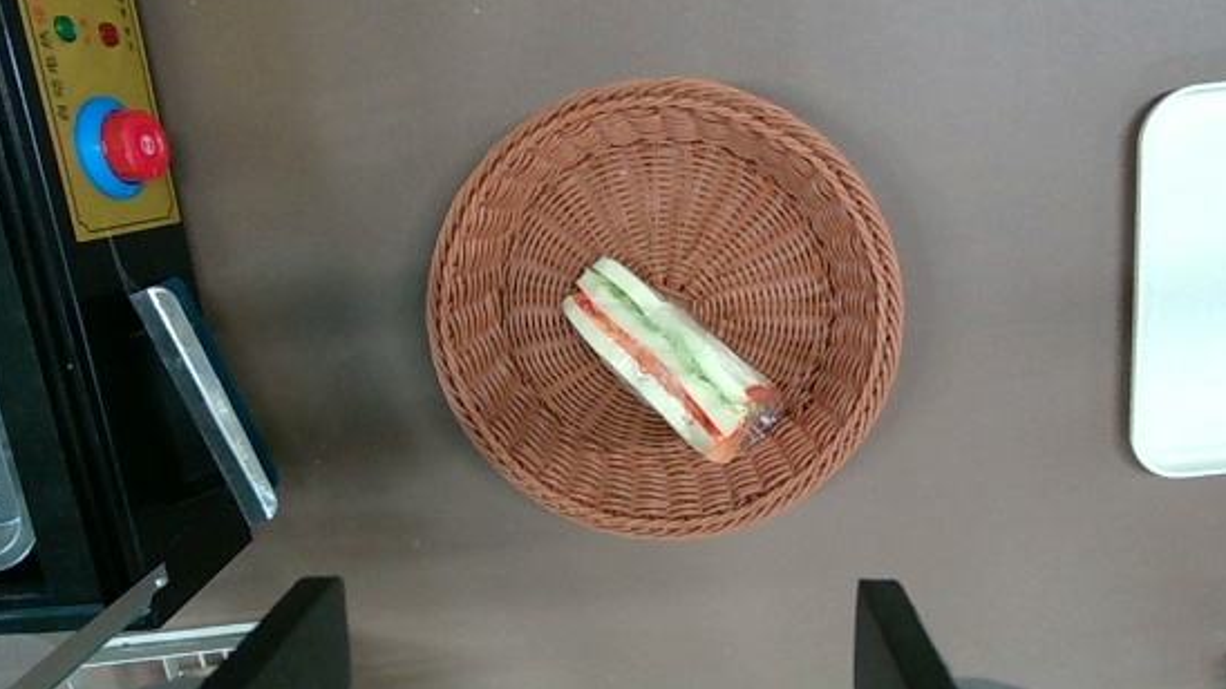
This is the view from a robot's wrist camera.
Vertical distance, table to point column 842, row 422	51 millimetres
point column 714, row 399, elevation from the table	115 millimetres
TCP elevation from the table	424 millimetres
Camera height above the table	567 millimetres
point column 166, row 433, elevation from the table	92 millimetres
